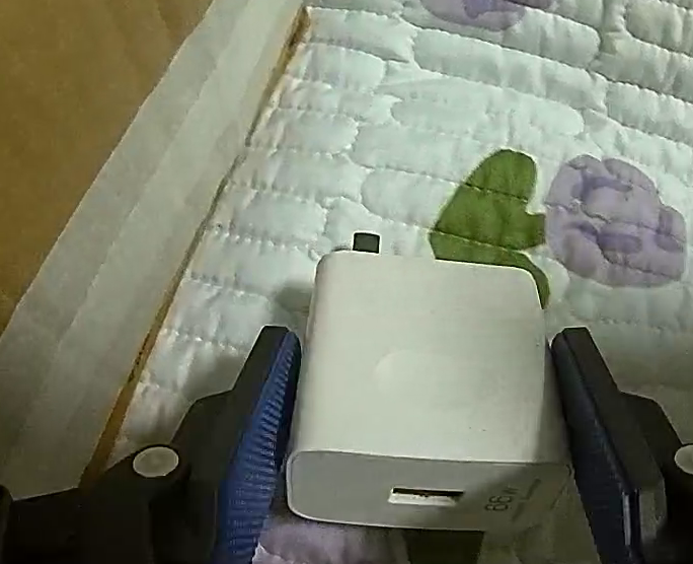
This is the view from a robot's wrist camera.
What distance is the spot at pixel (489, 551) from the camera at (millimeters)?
127 mm
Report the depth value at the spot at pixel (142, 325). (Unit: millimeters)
127 mm
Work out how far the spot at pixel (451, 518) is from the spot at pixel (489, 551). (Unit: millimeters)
24 mm
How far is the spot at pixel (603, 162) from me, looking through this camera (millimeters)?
168 mm
